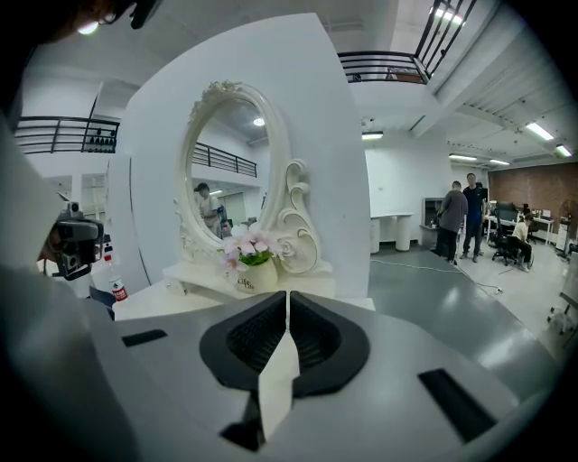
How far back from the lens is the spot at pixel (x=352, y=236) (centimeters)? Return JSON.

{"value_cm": 35.7}

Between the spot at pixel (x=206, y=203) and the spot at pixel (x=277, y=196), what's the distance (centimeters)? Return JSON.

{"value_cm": 39.2}

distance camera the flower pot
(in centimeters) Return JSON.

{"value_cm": 32.1}

